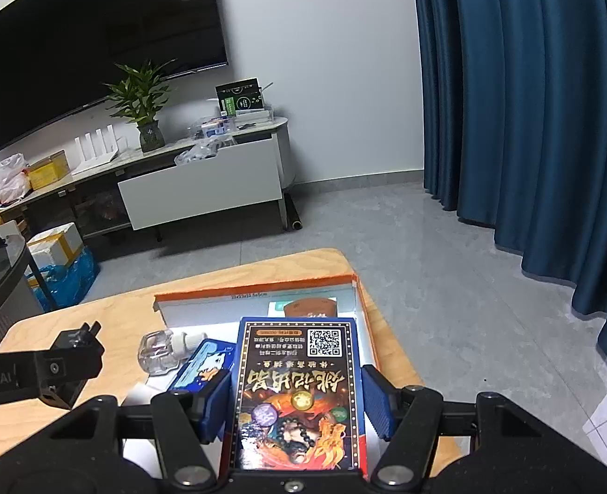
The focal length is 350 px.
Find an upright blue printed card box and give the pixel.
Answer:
(298, 393)

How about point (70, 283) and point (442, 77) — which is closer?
point (70, 283)

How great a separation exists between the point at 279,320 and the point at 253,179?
1.146 metres

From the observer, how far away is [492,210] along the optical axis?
1.268 m

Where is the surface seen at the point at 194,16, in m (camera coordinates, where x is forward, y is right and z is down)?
(1.238, -0.463, -1.043)

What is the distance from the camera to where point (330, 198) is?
1732mm

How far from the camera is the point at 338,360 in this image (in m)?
0.131

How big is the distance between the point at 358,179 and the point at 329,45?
70.7cm

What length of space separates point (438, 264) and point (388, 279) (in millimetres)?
200

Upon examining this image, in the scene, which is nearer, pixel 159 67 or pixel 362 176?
pixel 159 67

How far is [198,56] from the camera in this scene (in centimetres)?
133.2

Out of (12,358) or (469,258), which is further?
(469,258)

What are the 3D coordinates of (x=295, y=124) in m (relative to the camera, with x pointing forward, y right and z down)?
(1.613, -0.037, -0.595)

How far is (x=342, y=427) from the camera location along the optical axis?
109mm

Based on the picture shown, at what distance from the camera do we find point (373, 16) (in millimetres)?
1369

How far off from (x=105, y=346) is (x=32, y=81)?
1.681 meters

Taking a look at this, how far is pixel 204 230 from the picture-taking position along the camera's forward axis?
156.3 cm

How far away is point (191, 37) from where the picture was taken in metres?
1.280
